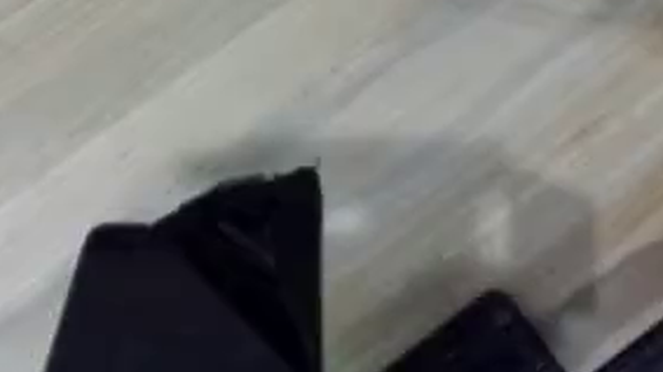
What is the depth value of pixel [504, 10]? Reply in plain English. From the lens, pixel [504, 10] is about 47.8 cm away.
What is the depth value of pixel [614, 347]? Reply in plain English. From the lens, pixel [614, 347] is about 48.3 cm away.
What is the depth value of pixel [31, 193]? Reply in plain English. From the lens, pixel [31, 193] is about 46.6 cm away.
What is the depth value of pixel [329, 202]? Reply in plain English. From the lens, pixel [329, 202] is about 47.3 cm away.
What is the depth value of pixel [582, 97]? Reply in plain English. From the lens, pixel [582, 97] is about 48.1 cm away.
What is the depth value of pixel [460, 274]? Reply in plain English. From the lens, pixel [460, 274] is about 47.8 cm away.
